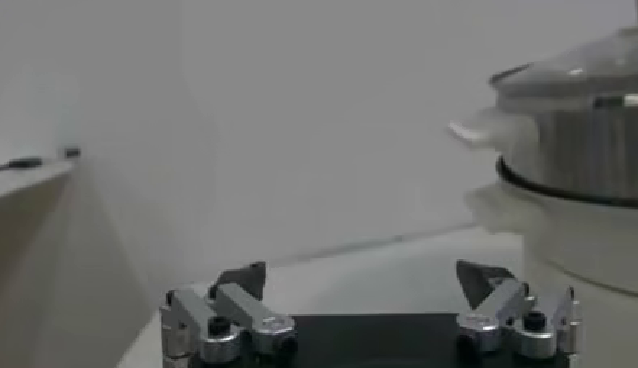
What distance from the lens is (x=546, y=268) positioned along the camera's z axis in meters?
0.333

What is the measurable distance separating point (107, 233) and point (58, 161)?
0.118m

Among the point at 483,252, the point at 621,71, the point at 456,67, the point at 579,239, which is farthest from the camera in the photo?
the point at 456,67

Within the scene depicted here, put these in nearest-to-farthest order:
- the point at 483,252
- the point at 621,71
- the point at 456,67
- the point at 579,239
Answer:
the point at 621,71 → the point at 579,239 → the point at 483,252 → the point at 456,67

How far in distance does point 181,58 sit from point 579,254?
1.702 ft

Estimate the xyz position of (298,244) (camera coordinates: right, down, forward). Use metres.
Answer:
(-0.028, 0.083, 0.676)

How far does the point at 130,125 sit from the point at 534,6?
21.91 inches

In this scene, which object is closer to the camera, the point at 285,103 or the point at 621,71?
the point at 621,71

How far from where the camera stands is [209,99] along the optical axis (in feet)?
2.080

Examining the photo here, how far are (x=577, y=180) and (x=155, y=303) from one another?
59.7 centimetres

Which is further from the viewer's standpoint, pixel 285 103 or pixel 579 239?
pixel 285 103

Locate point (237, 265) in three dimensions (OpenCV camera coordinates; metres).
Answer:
(-0.114, 0.114, 0.684)

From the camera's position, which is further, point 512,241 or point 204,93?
point 204,93

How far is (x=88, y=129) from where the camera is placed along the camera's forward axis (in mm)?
646

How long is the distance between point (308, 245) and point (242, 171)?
139mm

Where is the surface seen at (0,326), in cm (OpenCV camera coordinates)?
(-45.7, 20.4, 70.8)

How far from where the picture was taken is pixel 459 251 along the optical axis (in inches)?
23.34

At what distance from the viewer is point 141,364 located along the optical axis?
0.505m

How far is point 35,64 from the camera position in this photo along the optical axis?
24.73 inches

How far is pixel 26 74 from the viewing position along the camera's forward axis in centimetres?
63.1

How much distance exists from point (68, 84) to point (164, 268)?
0.918ft

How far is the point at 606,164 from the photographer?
0.842 feet

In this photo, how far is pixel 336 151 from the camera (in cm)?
64.6
